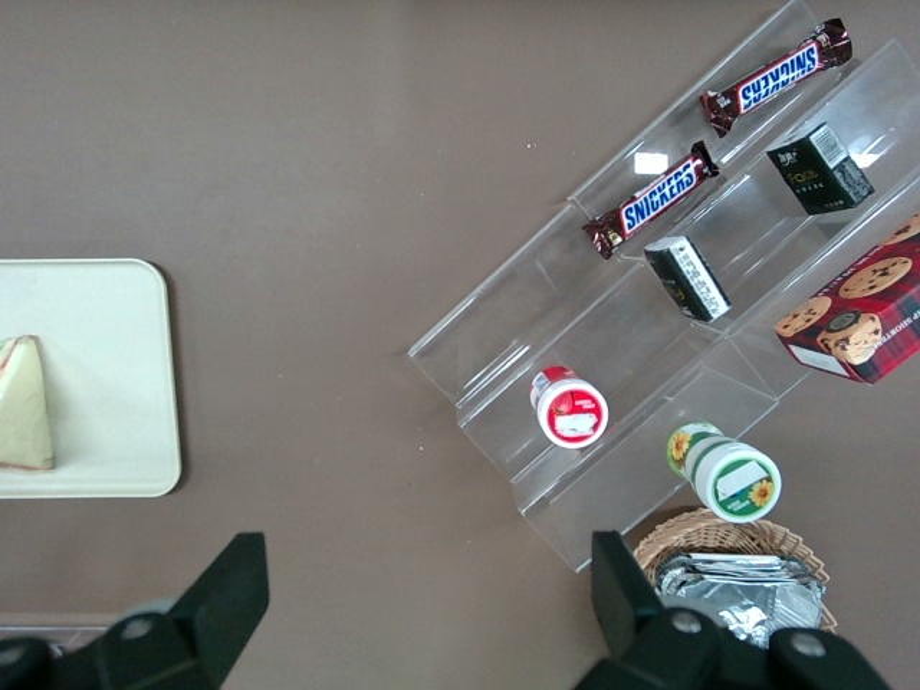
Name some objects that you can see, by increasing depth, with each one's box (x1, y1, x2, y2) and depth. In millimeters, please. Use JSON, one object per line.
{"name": "white green lidded container", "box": [667, 423, 782, 523], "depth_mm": 381}
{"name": "white green lidded container", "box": [529, 367, 610, 448], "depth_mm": 410}
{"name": "chocolate bar", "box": [644, 236, 730, 322], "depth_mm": 435}
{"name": "chocolate bar", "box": [582, 141, 719, 259], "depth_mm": 523}
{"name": "clear plastic tiered rack", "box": [410, 1, 920, 569], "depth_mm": 606}
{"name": "wicker basket", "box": [635, 509, 838, 632], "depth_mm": 621}

